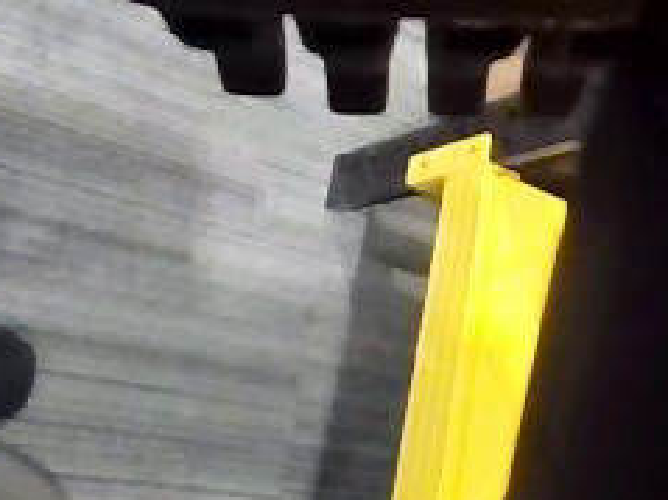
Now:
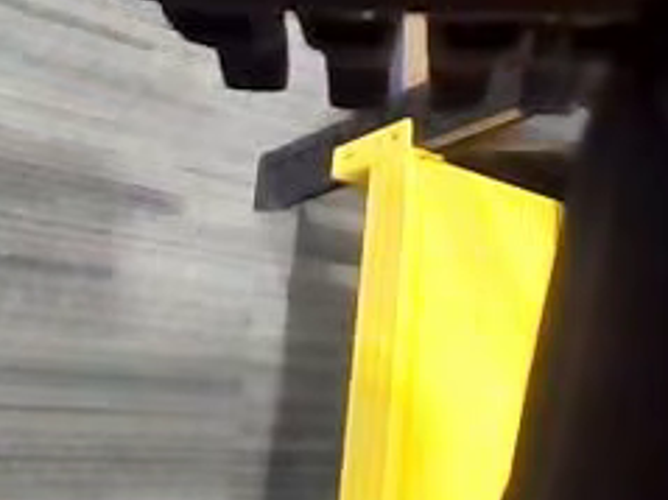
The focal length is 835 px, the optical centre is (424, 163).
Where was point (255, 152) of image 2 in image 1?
[332, 152]
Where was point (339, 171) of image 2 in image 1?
[413, 179]
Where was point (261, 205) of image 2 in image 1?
[332, 205]
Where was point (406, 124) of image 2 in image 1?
[485, 139]
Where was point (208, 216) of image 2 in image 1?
[281, 211]
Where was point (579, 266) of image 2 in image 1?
on the gripper
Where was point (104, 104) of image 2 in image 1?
[194, 94]
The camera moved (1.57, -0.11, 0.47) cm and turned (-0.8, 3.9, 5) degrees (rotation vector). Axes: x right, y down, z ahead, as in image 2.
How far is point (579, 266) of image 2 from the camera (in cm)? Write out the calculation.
Same point in image 1: it moves with the camera, so can't triangulate
Estimated depth ≈ 6.1 cm
